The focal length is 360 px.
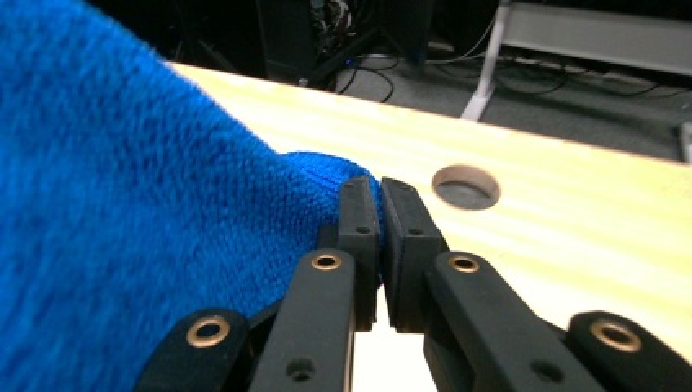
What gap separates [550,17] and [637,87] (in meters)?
0.649

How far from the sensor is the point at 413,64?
1.456m

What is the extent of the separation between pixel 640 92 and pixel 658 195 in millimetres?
1659

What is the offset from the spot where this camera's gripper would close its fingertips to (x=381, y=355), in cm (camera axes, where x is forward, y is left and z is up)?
(7.0, -1.0, -7.6)

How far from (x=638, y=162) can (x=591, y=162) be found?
0.116ft

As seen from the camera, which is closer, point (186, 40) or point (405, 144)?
point (405, 144)

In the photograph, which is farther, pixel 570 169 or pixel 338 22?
pixel 338 22

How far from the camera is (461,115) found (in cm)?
143.2

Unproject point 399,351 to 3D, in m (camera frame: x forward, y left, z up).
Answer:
(0.183, -0.028, -0.081)

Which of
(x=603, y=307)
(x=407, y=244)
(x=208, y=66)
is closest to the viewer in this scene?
(x=407, y=244)

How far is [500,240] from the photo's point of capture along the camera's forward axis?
22.9 cm

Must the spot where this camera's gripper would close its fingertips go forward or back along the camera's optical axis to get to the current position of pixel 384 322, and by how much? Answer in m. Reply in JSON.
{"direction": "forward", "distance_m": 0.082}

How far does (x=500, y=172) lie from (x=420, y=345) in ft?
0.502

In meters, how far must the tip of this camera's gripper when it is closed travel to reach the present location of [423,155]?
0.191

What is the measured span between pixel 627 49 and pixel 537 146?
4.050ft

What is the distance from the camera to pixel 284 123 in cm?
33.5

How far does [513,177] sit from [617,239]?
0.076 meters

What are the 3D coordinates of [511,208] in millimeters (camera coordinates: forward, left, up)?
(247, -116, -9)

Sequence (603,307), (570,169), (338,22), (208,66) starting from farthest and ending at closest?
(338,22)
(208,66)
(570,169)
(603,307)

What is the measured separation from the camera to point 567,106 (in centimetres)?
143.5

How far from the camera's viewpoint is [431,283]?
0.073m

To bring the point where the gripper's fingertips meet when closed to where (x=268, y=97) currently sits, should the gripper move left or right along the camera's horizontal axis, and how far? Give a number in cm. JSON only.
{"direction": "left", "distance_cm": 8.9}

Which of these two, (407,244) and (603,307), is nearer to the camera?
(407,244)

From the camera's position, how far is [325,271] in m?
0.067

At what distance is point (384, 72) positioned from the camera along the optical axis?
171.5 cm

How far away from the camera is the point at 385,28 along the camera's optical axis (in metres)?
1.773

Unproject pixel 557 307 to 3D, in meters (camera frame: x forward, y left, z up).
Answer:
(0.196, -0.118, -0.062)
